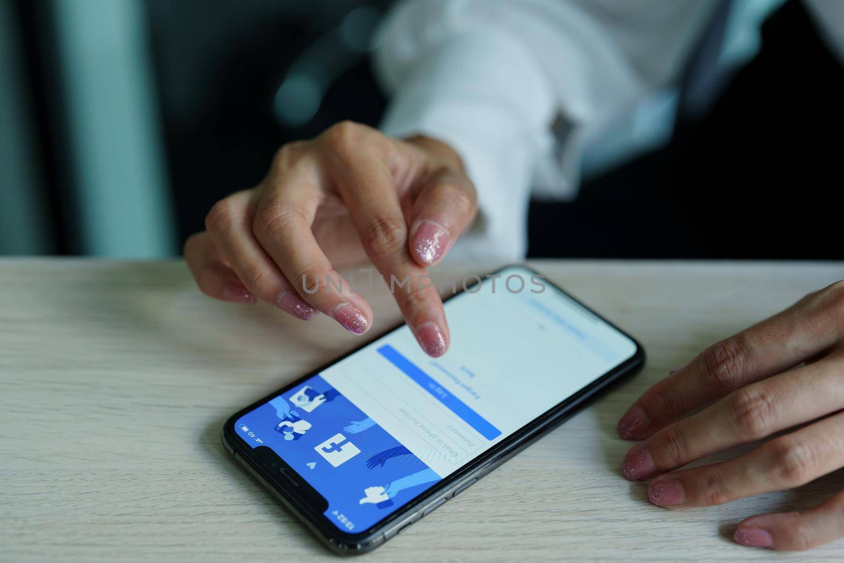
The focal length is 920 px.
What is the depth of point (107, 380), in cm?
32.8
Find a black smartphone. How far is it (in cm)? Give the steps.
Position in the image: (429, 408)
Endpoints: (267, 485), (607, 323)
Span in the image = sqrt((607 - 267)^2 + (485 - 323)^2) = 377 px
Actual span ≈ 13.0 cm
Depth = focal length * actual span / span in the image = 920 * 13.0 / 377 = 31.7 cm
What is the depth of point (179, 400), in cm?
32.2
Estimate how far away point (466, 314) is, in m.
0.354
